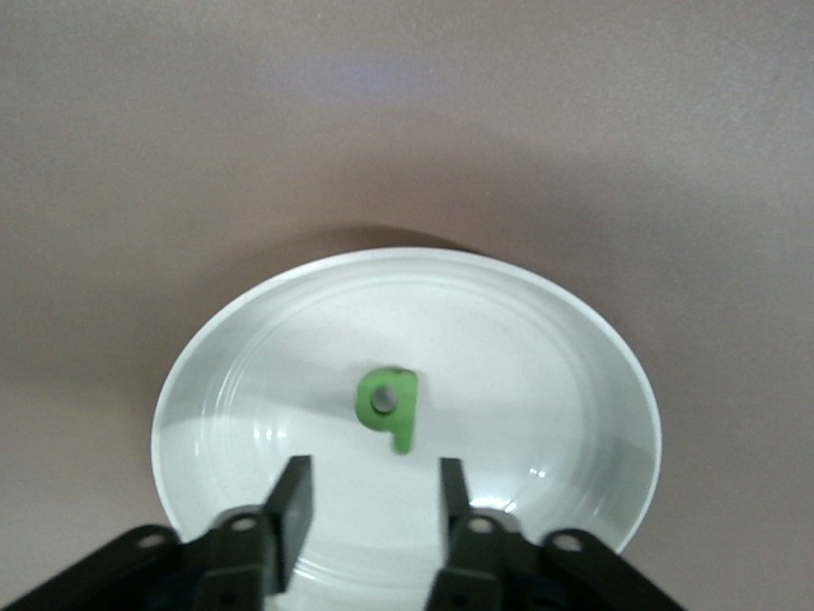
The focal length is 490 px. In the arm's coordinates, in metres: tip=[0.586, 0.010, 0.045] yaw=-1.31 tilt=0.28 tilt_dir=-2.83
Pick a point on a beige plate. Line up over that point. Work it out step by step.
Beige plate: pixel (560, 369)
Spot straight below the gripper: (380, 427)
Error right in the picture ≈ 0.070 m
Error up in the picture ≈ 0.022 m
Picture right, in the arm's axes = (cos(yaw), sin(yaw)) = (cos(-1.31), sin(-1.31)) = (0.258, -0.966)
Picture up, in the arm's axes = (-sin(yaw), cos(yaw)) = (0.966, 0.258)
Move = error right × picture right + error up × picture up = 0.070 × (0.258, -0.966) + 0.022 × (0.966, 0.258) = (0.039, -0.062) m
Target = tip + move = (0.586, 0.010) + (0.039, -0.062) = (0.625, -0.052) m
Length of the move = √(0.039² + (-0.062)²) = 0.073 m
Already lined up (within 0.02 m)? 0.073 ≥ 0.02, so no
